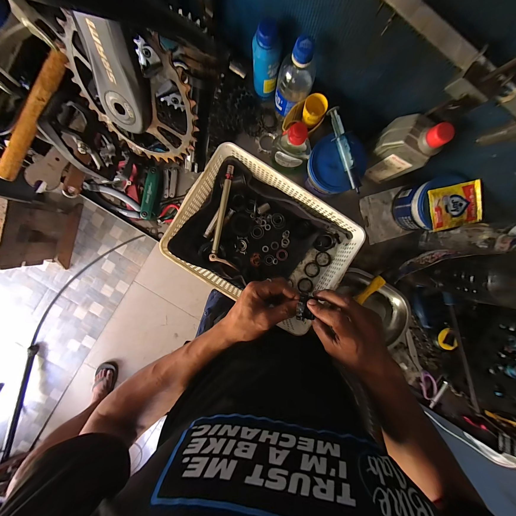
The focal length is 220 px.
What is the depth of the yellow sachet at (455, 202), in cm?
41.8
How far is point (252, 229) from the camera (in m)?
0.42
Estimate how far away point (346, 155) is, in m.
0.39
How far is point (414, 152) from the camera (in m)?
0.38
